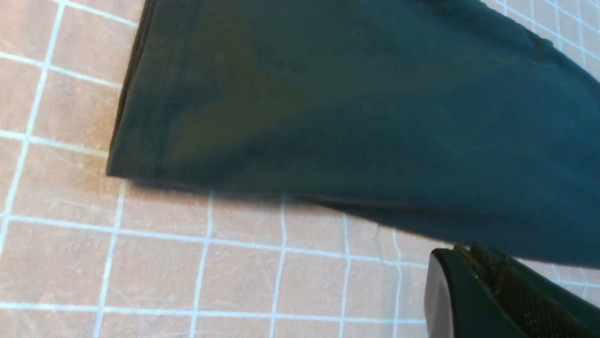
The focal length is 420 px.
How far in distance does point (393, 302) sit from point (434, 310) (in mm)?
205

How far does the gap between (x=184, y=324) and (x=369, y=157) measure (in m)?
0.160

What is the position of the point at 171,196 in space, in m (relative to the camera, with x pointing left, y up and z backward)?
(0.075, -0.013, -0.247)

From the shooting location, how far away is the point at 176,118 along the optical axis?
0.251 meters

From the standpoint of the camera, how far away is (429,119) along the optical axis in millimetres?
329

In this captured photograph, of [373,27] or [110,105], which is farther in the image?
[373,27]

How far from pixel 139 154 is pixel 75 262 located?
0.065 metres

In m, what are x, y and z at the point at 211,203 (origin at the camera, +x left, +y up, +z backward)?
(0.054, -0.018, -0.257)

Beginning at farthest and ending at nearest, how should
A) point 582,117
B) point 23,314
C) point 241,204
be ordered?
point 582,117 → point 241,204 → point 23,314

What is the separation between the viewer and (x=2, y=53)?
0.727 feet

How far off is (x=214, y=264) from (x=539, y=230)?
0.281m

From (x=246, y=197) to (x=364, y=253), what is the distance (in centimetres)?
9.6

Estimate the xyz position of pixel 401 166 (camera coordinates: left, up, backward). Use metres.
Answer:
(-0.074, 0.005, -0.309)

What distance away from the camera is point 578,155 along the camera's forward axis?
0.406 meters

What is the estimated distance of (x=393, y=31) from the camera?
0.330m

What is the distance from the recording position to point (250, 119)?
270 mm

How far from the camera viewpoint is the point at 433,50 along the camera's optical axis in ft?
1.136

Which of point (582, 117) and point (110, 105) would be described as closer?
point (110, 105)

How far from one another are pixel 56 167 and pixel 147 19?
103mm

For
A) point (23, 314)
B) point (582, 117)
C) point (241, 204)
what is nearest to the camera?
point (23, 314)

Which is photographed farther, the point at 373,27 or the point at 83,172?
the point at 373,27

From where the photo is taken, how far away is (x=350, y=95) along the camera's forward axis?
30.2 cm

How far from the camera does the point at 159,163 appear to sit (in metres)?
0.241
